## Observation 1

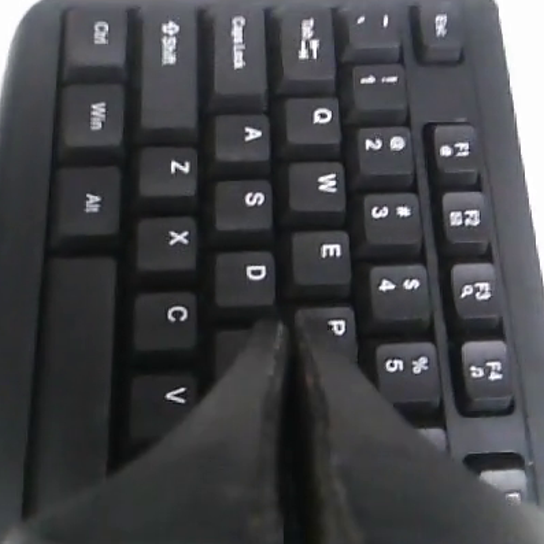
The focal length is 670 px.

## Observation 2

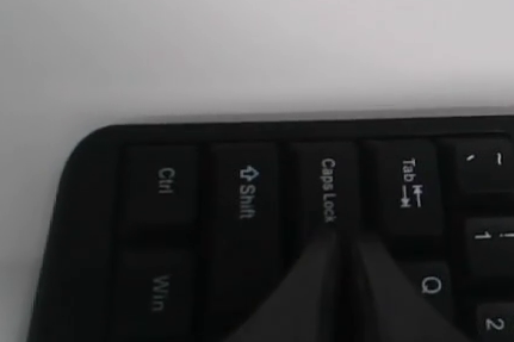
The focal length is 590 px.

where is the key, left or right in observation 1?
left
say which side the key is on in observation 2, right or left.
right
